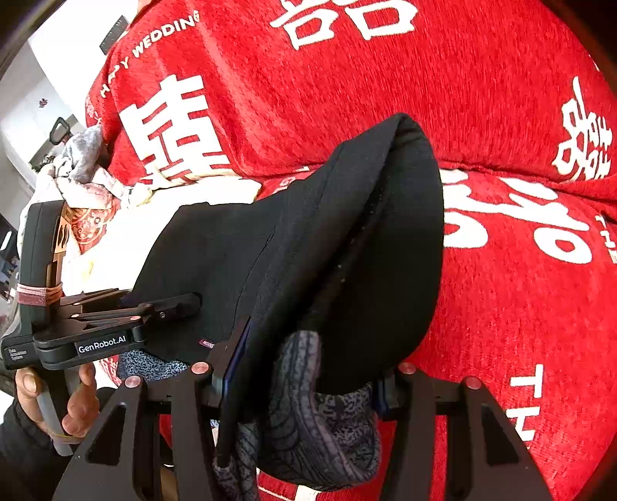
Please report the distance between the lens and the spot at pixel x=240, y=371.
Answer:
approx. 2.8 inches
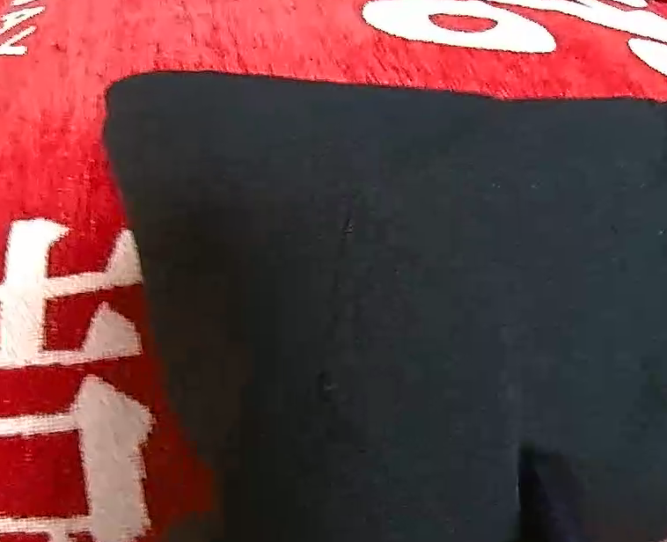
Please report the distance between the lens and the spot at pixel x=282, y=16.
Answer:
approx. 10.7 inches
